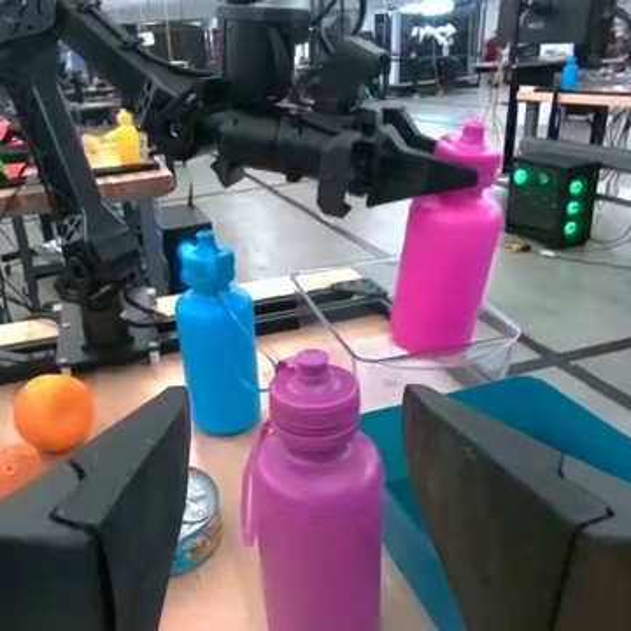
Would sliding the pink bottle at column 456, row 221 leftward in the image start closing the horizontal gap to the blue bottle at column 214, row 323?
Answer:
Yes.
If a reach ended at the pink bottle at column 456, row 221 instead of the blue bottle at column 214, row 323, which way must the arm go to fix it, right or left?
Answer:
Left.
Once the picture is rotated 180 degrees, which would have the larger top-origin y pixel value, the blue bottle at column 214, row 323 or the pink bottle at column 456, row 221?
Answer:
The pink bottle.
